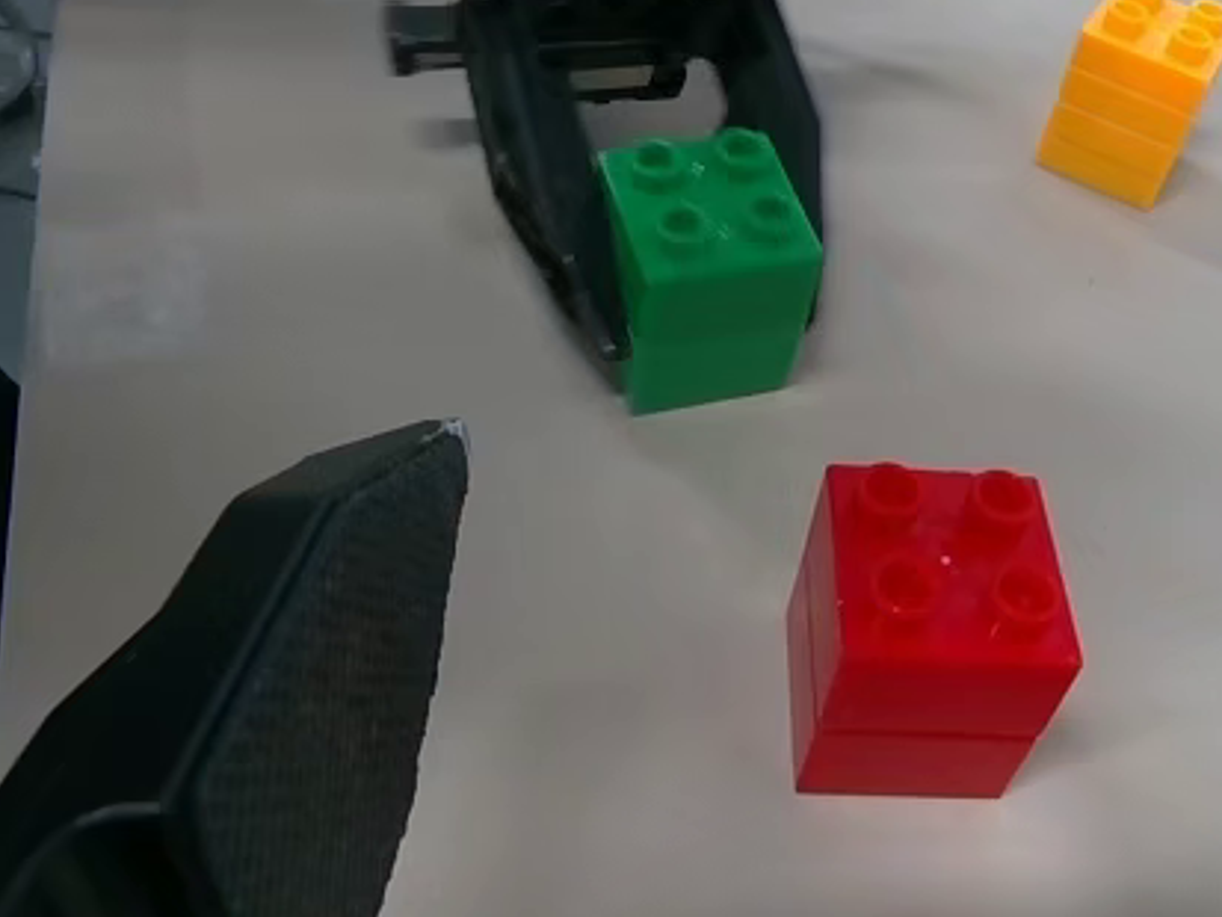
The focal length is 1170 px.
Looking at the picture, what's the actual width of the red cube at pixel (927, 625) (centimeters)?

4.0 centimeters

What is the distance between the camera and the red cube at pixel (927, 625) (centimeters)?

14.5 centimeters

